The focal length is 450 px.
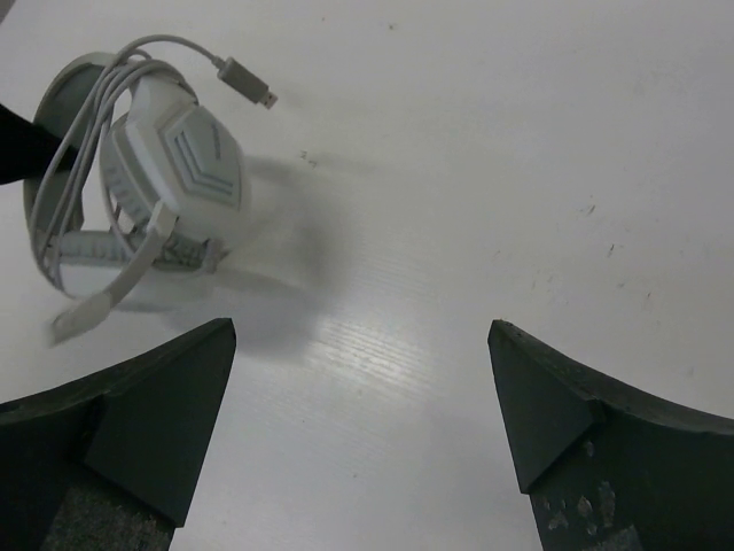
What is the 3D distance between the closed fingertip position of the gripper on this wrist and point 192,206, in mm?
170

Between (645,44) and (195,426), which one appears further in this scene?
(645,44)

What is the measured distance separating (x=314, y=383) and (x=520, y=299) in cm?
18.1

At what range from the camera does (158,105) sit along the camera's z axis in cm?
28.1

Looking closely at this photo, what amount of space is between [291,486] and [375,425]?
83mm

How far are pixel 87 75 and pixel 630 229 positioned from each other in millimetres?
426

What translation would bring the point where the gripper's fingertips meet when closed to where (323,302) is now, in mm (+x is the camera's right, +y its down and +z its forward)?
(-41, 7, 246)

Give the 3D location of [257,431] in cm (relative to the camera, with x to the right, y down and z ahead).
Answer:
(-10.0, 13.3, 37.6)

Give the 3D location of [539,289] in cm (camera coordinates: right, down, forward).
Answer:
(12.8, 1.4, 35.5)

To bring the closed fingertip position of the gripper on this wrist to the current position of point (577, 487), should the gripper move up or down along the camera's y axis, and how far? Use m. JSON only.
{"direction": "down", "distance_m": 0.022}

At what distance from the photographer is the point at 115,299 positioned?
0.224 m

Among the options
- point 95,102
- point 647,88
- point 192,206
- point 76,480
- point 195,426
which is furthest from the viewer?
point 647,88

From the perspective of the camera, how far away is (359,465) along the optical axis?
349 millimetres

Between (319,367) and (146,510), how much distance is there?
0.286 m

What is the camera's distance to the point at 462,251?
379 millimetres

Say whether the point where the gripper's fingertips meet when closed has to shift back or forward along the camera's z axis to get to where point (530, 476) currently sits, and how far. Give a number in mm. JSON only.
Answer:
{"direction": "back", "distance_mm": 39}

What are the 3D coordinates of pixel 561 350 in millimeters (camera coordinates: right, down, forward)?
(139, 59, 339)

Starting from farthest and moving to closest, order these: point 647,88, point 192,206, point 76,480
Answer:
point 647,88, point 192,206, point 76,480

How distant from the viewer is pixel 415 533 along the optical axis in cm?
32.6

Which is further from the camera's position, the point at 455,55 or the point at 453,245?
the point at 455,55

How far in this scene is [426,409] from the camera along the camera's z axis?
0.350 m

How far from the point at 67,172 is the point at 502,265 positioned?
1.153ft

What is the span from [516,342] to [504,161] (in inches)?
12.01

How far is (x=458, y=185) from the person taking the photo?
15.63 inches

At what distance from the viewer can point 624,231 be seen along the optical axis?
0.353 metres

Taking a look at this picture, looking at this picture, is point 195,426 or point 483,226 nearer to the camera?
point 195,426

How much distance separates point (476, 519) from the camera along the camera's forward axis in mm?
320
